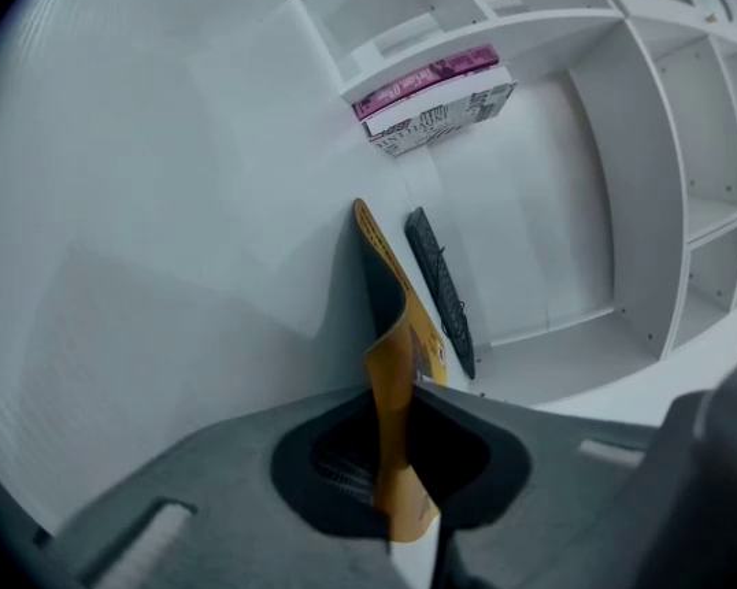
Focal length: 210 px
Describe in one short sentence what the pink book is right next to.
The pink book is right next to a white book with black print on its cover.
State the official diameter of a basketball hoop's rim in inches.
18 inches
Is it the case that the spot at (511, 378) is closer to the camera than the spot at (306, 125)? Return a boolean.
false
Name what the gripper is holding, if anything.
a bent yellow-orange booklet or sheet
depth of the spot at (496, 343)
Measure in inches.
22.9
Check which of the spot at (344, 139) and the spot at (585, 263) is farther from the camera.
spot at (585, 263)
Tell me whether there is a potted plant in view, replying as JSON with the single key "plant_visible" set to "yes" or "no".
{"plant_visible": "no"}
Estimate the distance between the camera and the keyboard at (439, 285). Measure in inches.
14.0
